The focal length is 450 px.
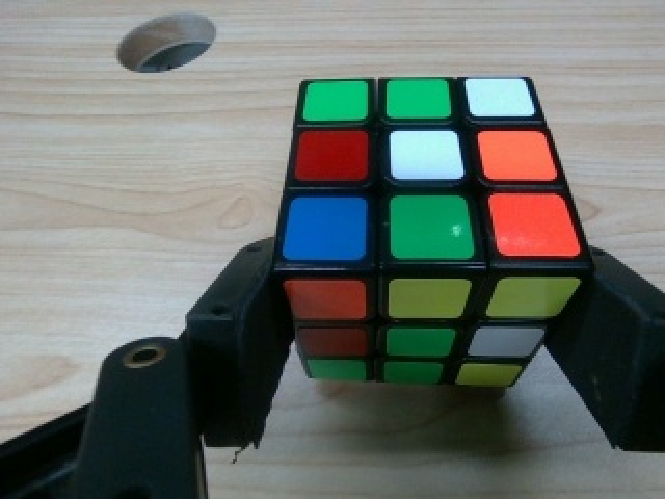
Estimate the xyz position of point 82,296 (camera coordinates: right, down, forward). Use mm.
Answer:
(-82, 16, 157)

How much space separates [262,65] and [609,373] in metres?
0.19

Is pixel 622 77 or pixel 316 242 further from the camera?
pixel 622 77

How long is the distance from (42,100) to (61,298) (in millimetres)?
115

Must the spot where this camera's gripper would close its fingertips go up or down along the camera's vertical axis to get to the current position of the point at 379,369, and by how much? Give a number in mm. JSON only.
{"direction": "down", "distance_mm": 20}

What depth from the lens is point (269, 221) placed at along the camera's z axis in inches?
6.38

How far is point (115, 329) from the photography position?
0.485ft

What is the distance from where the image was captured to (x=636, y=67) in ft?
0.58

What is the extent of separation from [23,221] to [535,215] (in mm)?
183

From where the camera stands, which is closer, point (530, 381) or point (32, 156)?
point (530, 381)

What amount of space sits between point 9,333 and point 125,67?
0.14 meters

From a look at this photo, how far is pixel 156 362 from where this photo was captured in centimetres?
6.5

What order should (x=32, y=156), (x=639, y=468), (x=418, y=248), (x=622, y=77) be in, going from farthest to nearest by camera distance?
(x=32, y=156) → (x=622, y=77) → (x=639, y=468) → (x=418, y=248)

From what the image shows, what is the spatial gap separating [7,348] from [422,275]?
142mm

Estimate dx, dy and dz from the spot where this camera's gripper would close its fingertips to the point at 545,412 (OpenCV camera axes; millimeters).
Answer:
(37, 37, 3)

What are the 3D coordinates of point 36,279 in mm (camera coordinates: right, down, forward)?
(-101, 10, 164)

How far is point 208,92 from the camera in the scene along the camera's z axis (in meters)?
0.21

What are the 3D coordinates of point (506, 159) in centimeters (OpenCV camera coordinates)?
(3.3, -1.7, 8.2)

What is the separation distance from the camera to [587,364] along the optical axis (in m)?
0.08

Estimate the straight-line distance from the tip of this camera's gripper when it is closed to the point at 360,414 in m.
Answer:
0.04

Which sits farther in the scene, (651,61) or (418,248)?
(651,61)

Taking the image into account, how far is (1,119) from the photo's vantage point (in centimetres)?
21.7

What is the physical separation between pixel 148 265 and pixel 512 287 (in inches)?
4.96

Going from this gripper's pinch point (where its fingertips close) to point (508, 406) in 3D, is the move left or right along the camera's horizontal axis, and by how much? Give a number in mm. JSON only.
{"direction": "right", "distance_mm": 28}

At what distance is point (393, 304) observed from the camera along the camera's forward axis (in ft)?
0.26

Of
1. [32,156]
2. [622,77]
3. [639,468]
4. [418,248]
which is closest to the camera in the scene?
[418,248]

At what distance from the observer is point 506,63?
0.621 ft
